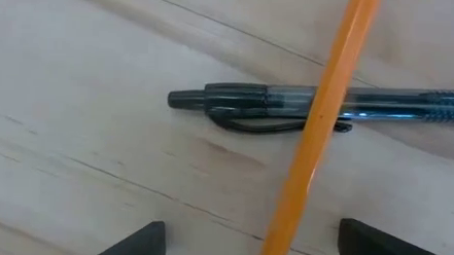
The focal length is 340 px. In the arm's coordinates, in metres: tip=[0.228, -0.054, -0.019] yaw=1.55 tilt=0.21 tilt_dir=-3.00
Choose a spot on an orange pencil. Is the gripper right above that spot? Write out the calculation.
Orange pencil: pixel (304, 183)
Spot straight below the gripper: (253, 231)
Gap right in the image: about 0.014 m
Gap up in the image: about 0.018 m
Image right, in the arm's axes = (cos(yaw), sin(yaw)) = (cos(1.55), sin(1.55)) = (0.021, 1.000)
Image up, in the arm's axes = (-sin(yaw), cos(yaw)) = (-1.000, 0.021)
Move = gap right * image right + gap up * image up = 0.014 * (0.021, 1.000) + 0.018 * (-1.000, 0.021) = (-0.018, 0.014) m
Goal = tip + move = (0.228, -0.054) + (-0.018, 0.014) = (0.210, -0.040) m
Distance to move = sqrt((-0.018)^2 + 0.014^2) = 0.023 m
Lined up (within 0.02 m)? 0.023 >= 0.02, so no
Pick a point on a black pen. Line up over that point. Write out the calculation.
Black pen: pixel (343, 104)
Spot straight below the gripper: (253, 231)
Gap right in the image: about 0.026 m
Gap up in the image: about 0.041 m
Image right, in the arm's axes = (cos(yaw), sin(yaw)) = (cos(1.55), sin(1.55)) = (0.021, 1.000)
Image up, in the arm's axes = (-sin(yaw), cos(yaw)) = (-1.000, 0.021)
Move = gap right * image right + gap up * image up = 0.026 * (0.021, 1.000) + 0.041 * (-1.000, 0.021) = (-0.040, 0.027) m
Goal = tip + move = (0.228, -0.054) + (-0.040, 0.027) = (0.188, -0.027) m
Distance to move = sqrt((-0.040)^2 + 0.027^2) = 0.048 m
Lined up to begin with (within 0.02 m)? 0.048 >= 0.02, so no
